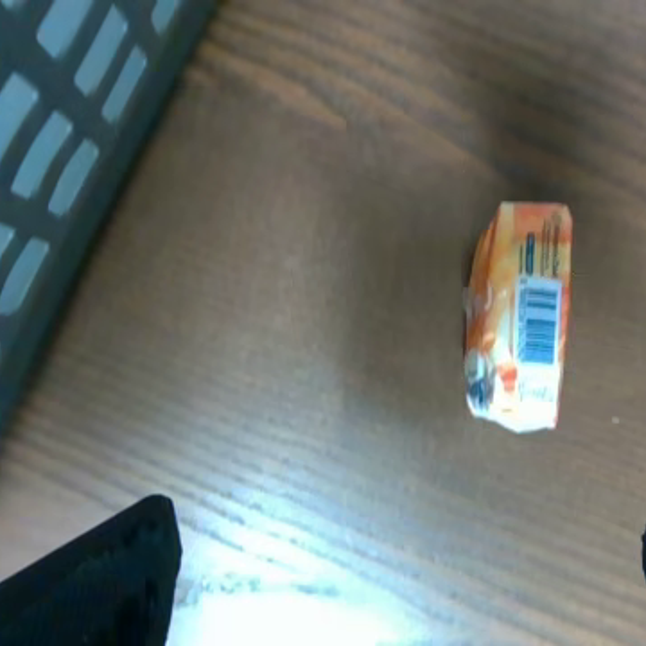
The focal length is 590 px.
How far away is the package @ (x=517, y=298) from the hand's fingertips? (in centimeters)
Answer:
around 11.4 cm
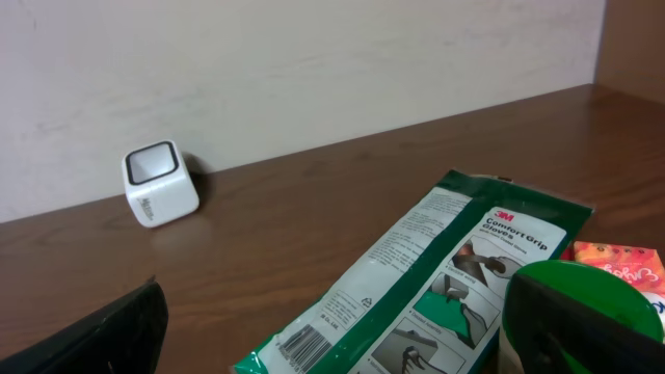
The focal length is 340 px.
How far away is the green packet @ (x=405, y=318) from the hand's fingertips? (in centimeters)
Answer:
around 17.7 cm
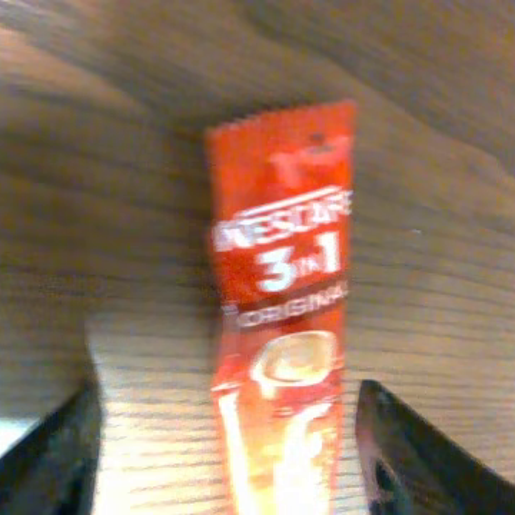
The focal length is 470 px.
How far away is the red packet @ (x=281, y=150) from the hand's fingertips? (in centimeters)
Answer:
around 5.6 cm
